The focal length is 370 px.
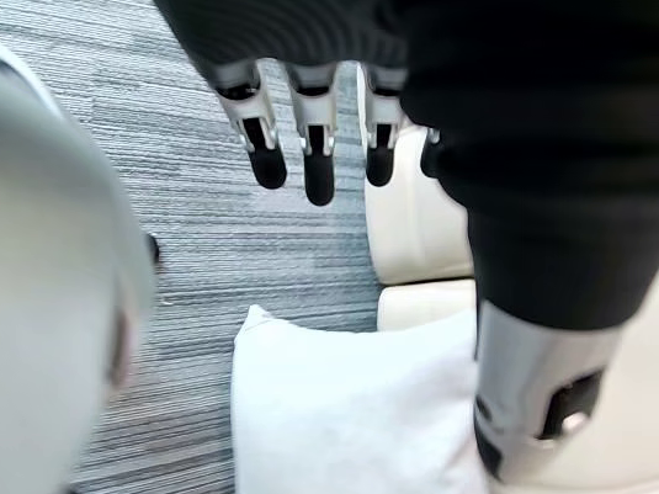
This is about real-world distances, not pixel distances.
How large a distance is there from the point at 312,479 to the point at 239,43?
0.377 meters

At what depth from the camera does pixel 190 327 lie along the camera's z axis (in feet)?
1.796

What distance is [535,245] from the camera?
59mm

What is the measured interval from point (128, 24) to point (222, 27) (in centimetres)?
65.8

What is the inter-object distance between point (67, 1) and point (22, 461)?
62.8cm

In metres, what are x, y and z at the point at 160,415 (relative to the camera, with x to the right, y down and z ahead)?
(-0.225, 0.226, 0.511)

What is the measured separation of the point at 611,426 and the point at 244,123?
0.365 metres

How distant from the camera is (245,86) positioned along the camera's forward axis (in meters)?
0.120

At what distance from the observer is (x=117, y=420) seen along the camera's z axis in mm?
492

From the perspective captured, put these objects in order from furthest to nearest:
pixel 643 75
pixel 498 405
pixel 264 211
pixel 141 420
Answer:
pixel 264 211 → pixel 141 420 → pixel 498 405 → pixel 643 75

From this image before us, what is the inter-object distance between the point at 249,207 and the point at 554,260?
0.580m

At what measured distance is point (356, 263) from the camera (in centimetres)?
65.8

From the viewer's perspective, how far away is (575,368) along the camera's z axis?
0.066 meters

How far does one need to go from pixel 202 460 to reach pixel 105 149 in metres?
0.452

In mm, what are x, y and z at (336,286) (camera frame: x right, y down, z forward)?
(14, 68, 639)

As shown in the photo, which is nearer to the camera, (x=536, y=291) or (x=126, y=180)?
(x=536, y=291)

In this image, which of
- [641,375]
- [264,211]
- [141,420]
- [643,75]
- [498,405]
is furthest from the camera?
[264,211]

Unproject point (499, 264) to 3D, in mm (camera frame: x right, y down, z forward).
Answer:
(31, 3, 66)

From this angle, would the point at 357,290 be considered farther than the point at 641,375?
Yes

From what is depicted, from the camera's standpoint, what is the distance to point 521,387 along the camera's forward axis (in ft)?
0.233

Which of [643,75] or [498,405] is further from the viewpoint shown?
[498,405]

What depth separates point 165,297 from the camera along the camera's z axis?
1.783ft

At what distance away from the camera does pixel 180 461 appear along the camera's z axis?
508 mm
